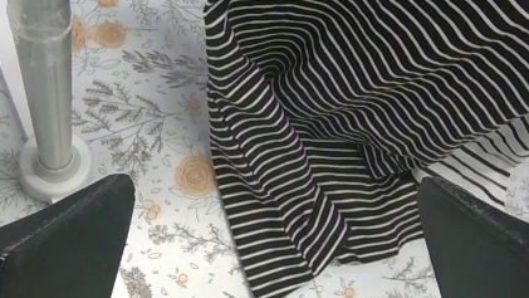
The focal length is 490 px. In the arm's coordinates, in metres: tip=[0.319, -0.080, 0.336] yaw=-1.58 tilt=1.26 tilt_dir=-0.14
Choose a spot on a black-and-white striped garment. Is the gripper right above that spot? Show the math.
Black-and-white striped garment: pixel (377, 54)
Spot straight below the gripper: (147, 268)
Offset right in the picture ~ 0.131 m
Offset up in the picture ~ 0.142 m
Picture right, in the arm's axes = (cos(yaw), sin(yaw)) = (cos(-1.58), sin(-1.58)) = (-0.009, -1.000)
Picture up, in the arm's axes = (-sin(yaw), cos(yaw)) = (1.000, -0.009)
Move = offset right * picture right + offset up * picture up = 0.131 * (-0.009, -1.000) + 0.142 * (1.000, -0.009) = (0.141, -0.132) m
New position = tip + move = (0.319, -0.080) + (0.141, -0.132) = (0.460, -0.212) m
Distance to move = sqrt(0.141**2 + (-0.132)**2) = 0.193 m
Lined up (within 0.02 m)? 0.193 >= 0.02, so no
